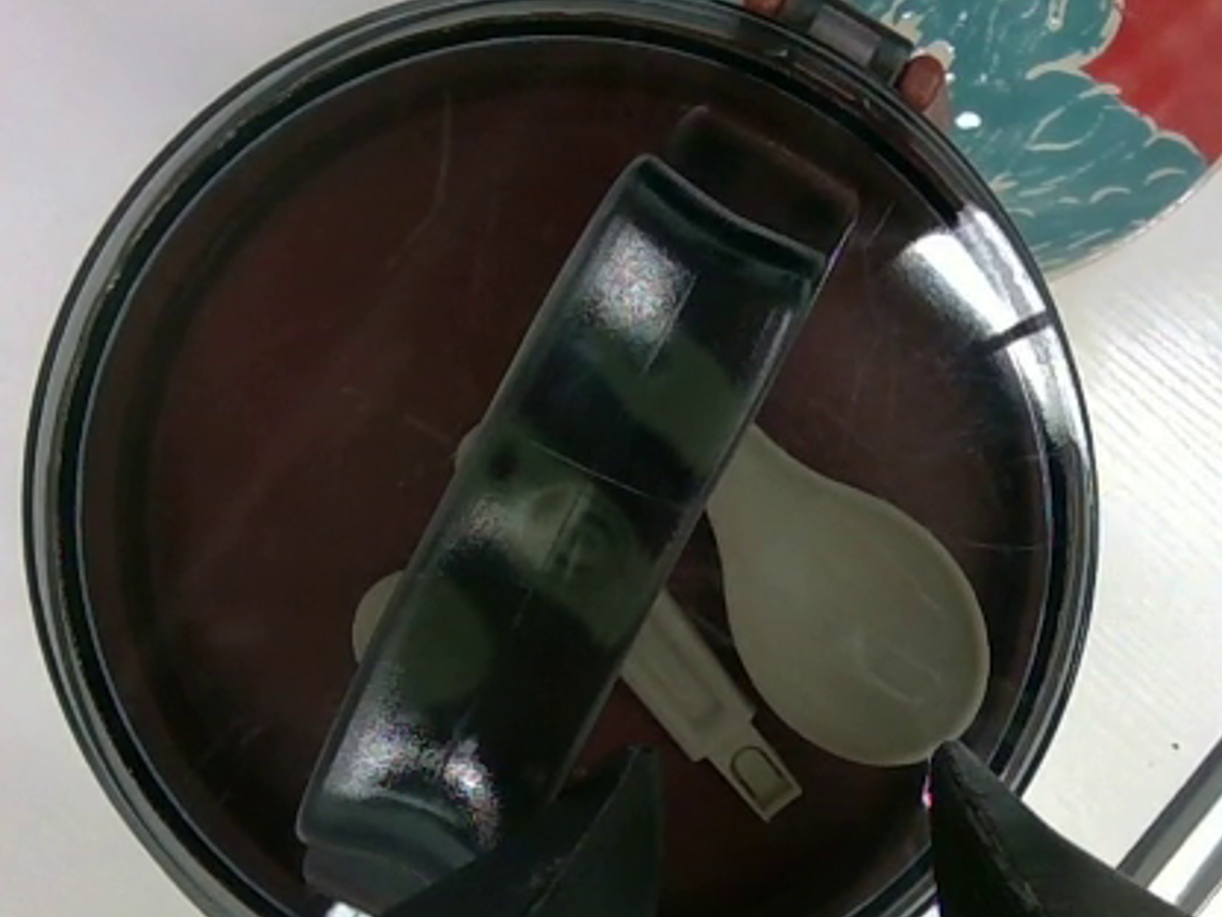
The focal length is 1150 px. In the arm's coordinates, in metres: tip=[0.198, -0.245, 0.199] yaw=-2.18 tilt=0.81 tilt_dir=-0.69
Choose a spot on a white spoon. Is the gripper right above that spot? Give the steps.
White spoon: pixel (859, 624)
Where the gripper would land: (776, 748)
Error right in the image ≈ 0.011 m
Error up in the image ≈ 0.019 m
Image right, in the arm's axes = (cos(yaw), sin(yaw)) = (cos(-2.18), sin(-2.18)) = (-0.572, -0.820)
Image up, in the arm's axes = (-sin(yaw), cos(yaw)) = (0.820, -0.572)
Move = error right × image right + error up × image up = 0.011 × (-0.572, -0.820) + 0.019 × (0.820, -0.572) = (0.009, -0.020) m
New position = tip + move = (0.198, -0.245) + (0.009, -0.020) = (0.207, -0.265) m
Length of the move = √(0.009² + (-0.020)²) = 0.022 m
Lined up (within 0.02 m)? 0.022 ≥ 0.02, so no
